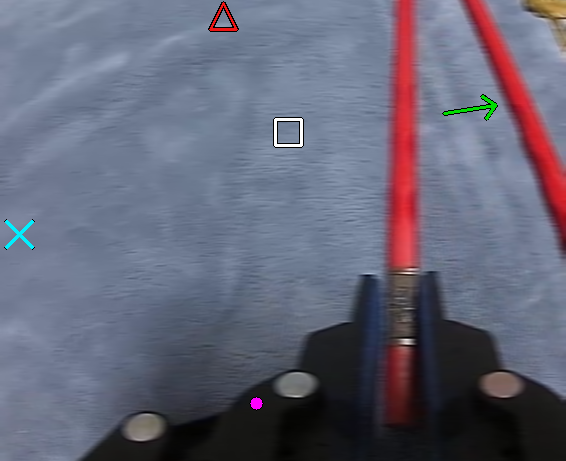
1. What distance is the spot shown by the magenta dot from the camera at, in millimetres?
80 millimetres
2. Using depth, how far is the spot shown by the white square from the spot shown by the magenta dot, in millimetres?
91 millimetres
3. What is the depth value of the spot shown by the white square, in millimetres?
149 millimetres
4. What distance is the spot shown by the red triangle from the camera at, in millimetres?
173 millimetres
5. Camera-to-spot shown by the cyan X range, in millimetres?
149 millimetres
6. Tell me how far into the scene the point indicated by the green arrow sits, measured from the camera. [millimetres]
144 millimetres
